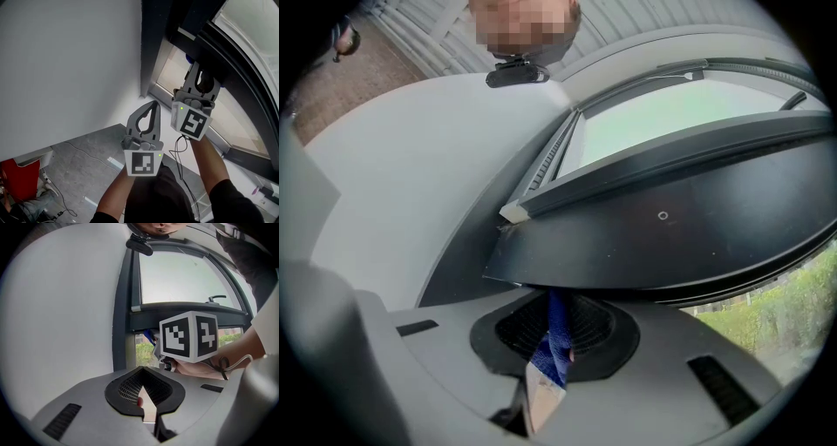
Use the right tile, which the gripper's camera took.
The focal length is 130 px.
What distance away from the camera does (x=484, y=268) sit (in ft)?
0.424

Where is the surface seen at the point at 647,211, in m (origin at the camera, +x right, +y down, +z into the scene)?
(0.049, -0.005, 0.064)

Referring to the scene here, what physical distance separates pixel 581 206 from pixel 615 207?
0.092 ft

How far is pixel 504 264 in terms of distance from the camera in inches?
4.55

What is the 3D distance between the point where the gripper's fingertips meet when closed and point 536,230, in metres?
0.047

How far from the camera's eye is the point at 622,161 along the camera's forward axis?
0.245ft

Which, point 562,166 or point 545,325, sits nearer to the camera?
point 545,325

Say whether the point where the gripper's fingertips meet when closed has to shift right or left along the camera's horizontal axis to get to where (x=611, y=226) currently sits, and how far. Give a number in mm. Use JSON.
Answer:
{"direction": "right", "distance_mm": 47}

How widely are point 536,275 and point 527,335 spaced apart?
0.045 m

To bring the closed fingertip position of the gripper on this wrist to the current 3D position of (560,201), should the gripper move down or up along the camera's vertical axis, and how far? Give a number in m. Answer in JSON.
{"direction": "up", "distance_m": 0.069}

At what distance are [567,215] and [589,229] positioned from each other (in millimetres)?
27

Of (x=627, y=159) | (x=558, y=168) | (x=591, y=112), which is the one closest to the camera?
(x=627, y=159)

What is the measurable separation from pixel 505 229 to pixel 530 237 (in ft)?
0.183

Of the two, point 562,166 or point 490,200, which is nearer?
point 490,200

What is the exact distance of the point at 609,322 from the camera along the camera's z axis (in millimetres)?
60

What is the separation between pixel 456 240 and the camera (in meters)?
0.113

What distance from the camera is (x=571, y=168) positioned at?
244 mm

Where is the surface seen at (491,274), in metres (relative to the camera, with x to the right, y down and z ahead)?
(-0.066, 0.055, 0.117)

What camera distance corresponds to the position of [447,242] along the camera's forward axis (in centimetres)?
11.2

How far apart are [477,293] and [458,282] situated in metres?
0.023

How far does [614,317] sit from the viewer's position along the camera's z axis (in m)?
0.059

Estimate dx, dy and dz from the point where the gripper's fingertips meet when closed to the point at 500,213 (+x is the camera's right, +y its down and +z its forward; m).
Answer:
(-0.060, -0.061, 0.042)

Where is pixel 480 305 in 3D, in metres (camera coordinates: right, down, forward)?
(-0.045, 0.050, 0.062)

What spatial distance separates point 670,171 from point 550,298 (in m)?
0.127

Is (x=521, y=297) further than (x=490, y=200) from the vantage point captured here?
No

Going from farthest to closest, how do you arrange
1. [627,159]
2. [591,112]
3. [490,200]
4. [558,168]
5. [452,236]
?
[591,112], [558,168], [490,200], [452,236], [627,159]

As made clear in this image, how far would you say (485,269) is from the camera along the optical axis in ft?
0.425
